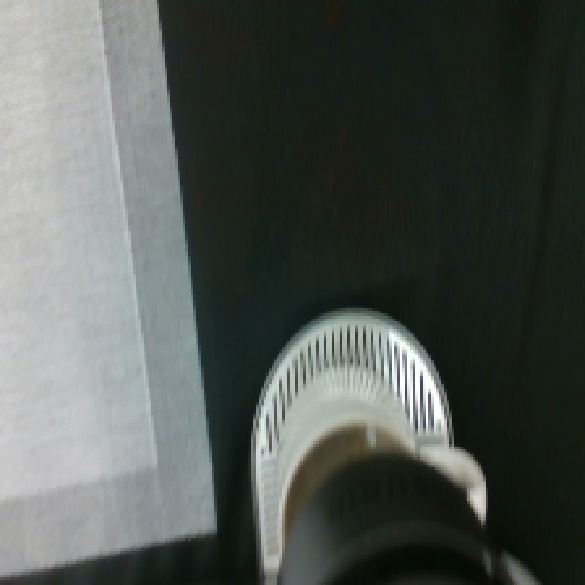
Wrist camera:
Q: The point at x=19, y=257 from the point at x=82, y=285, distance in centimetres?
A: 4.7 cm
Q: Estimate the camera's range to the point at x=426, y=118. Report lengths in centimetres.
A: 47.3 cm
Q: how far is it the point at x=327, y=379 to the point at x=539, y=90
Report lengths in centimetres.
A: 20.9 cm
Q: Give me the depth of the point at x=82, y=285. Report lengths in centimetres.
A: 48.3 cm
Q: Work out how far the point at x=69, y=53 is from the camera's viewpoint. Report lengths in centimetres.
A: 46.6 cm
